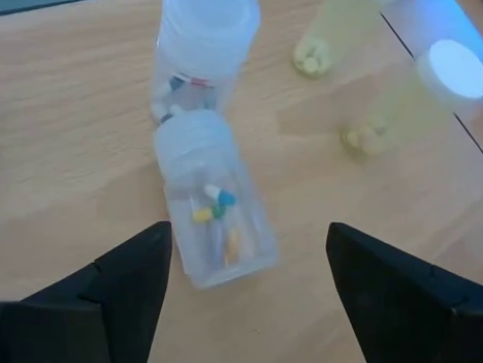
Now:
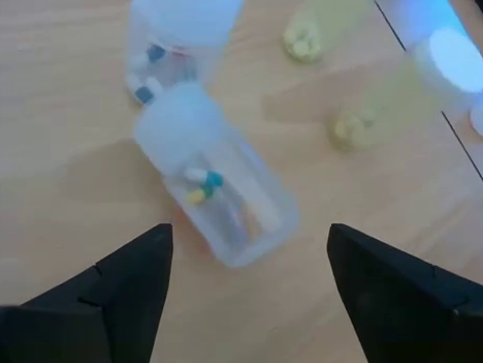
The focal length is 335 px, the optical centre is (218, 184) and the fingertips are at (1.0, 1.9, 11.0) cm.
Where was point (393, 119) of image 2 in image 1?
[402, 126]
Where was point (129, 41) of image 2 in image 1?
[154, 74]
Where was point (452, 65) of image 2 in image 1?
[453, 74]
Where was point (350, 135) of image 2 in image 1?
[362, 144]
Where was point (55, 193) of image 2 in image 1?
[94, 216]
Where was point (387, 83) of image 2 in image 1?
[394, 94]
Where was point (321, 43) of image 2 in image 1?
[330, 59]
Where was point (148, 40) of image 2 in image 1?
[170, 73]
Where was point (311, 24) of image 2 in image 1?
[320, 42]
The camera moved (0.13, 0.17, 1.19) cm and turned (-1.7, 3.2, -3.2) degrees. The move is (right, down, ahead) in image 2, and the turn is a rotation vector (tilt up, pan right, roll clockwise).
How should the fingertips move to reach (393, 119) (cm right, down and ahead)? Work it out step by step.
In image 1: (402, 126)
Lens distortion: small
With the camera's turn undone = (402, 126) rotated by (1.7, -3.2, 3.2) degrees = (382, 127)
Disparity in x = 382 − 393 = -11 px
Pixels from centre = 382 − 218 = 164 px
Depth = (focal length × move right − pixels from centre × move ahead) ÷ disparity = (335 × 0.13 − 164 × 1.19) ÷ (-11) = (43.55 − 195.16) ÷ (-11) = -151.61 ÷ (-11) = 13.8 cm
Right of the camera = (x − centre x) × depth ÷ focal length = (393 − 218) × 13.8 ÷ 335 = 7.2 cm
Down from the camera = (y − centre y) × depth ÷ focal length = (119 − 184) × 13.8 ÷ 335 = -2.7 cm
Offset = (right, down, depth) − fingertips = (7.2, -2.7, 13.8) − (1.0, 1.9, 11.0) = (6.2, -4.6, 2.8) cm
Between the fingers? no
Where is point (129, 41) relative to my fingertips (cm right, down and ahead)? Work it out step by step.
In image 1: (154, 74)
Lens distortion: small
With the camera's turn undone = (154, 74) rotated by (1.7, -3.2, 3.2) degrees = (140, 57)
Disparity in y = 57 − 41 = 16 px
Pixels from centre = 57 − 184 = -127 px
Depth = (focal length × move down − pixels from centre × move ahead) ÷ disparity = (335 × 0.17 − (-127) × 1.19) ÷ 16 = (56.95 − (-151.13)) ÷ 16 = 208.08 ÷ 16 = 13.0 cm
Right of the camera = (x − centre x) × depth ÷ focal length = (129 − 218) × 13.0 ÷ 335 = -3.5 cm
Down from the camera = (y − centre y) × depth ÷ focal length = (41 − 184) × 13.0 ÷ 335 = -5.5 cm
Offset = (right, down, depth) − fingertips = (-3.5, -5.5, 13.0) − (1.0, 1.9, 11.0) = (-4.5, -7.4, 2.0) cm
Between the fingers? no
